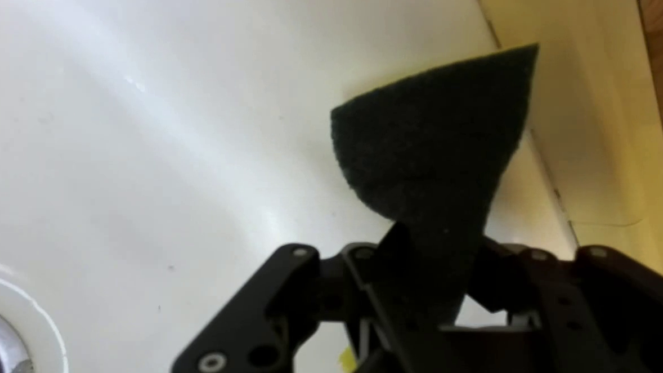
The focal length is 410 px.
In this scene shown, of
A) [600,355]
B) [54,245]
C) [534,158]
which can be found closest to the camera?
[600,355]

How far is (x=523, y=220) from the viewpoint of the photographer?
0.192m

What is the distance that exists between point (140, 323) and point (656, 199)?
0.259 m

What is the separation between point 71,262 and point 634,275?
9.26 inches

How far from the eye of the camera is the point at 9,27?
0.190m

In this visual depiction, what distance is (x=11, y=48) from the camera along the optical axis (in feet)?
0.628

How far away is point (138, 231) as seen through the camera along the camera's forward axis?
0.225m

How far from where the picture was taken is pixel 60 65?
0.202m

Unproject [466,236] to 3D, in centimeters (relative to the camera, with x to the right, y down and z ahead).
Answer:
(3.9, 1.5, 11.9)

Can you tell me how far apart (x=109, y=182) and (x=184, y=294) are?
7.5 centimetres

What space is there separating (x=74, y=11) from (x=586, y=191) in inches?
9.82

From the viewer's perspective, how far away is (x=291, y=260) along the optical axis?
0.386 feet

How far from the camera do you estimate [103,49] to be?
21.1cm

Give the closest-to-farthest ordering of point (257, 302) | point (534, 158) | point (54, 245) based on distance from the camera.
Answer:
point (257, 302)
point (534, 158)
point (54, 245)

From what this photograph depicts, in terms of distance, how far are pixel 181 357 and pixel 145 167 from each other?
163mm

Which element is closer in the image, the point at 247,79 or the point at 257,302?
the point at 257,302

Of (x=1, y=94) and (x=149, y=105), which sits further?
(x=149, y=105)

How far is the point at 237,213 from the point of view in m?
0.253

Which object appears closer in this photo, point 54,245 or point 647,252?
point 647,252

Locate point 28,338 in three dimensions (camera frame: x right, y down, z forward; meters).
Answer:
(-0.146, 0.074, 0.204)

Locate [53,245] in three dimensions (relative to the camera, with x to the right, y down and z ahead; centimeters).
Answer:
(-13.5, 2.9, 20.6)

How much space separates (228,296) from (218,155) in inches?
3.41

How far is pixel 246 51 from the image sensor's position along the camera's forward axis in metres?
0.217
